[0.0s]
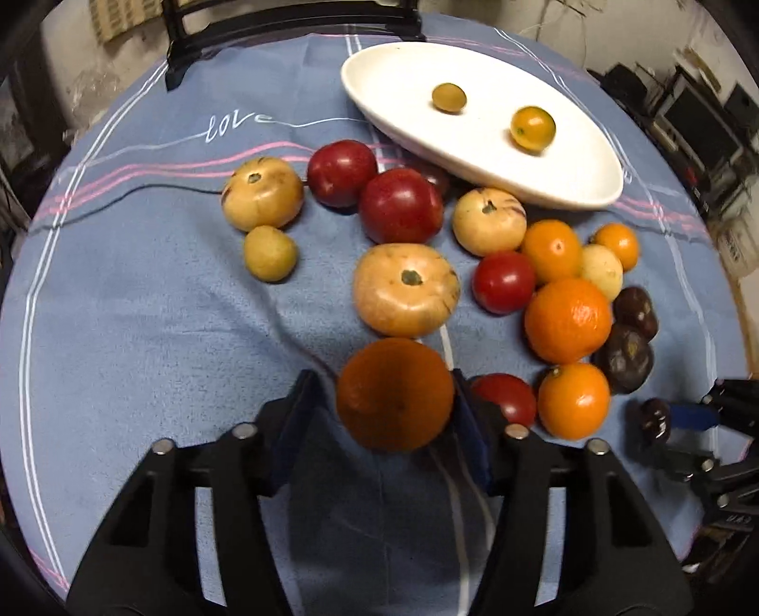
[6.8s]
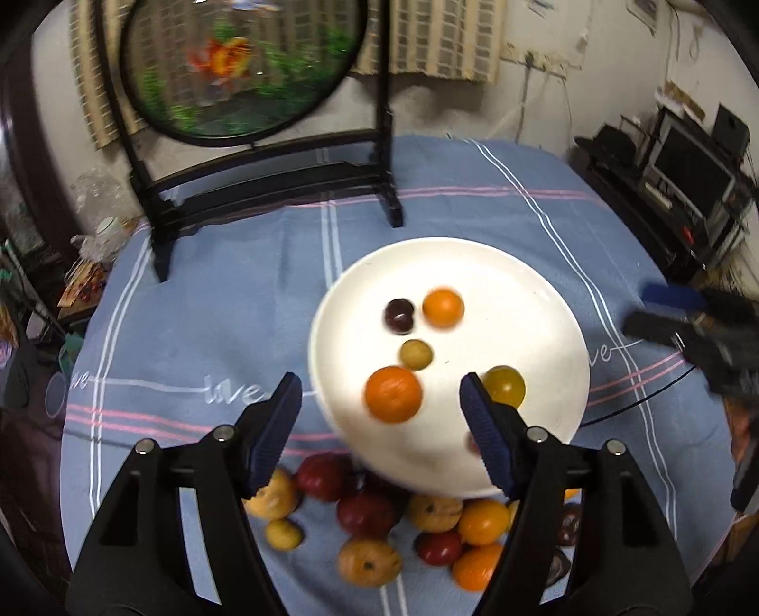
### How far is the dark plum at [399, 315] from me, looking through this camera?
25.6cm.

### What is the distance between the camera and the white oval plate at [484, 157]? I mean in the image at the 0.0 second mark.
17.9cm.

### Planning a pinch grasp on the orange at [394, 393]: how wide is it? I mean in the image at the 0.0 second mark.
4.1cm.

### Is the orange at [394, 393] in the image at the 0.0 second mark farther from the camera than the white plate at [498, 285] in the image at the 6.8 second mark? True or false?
False.

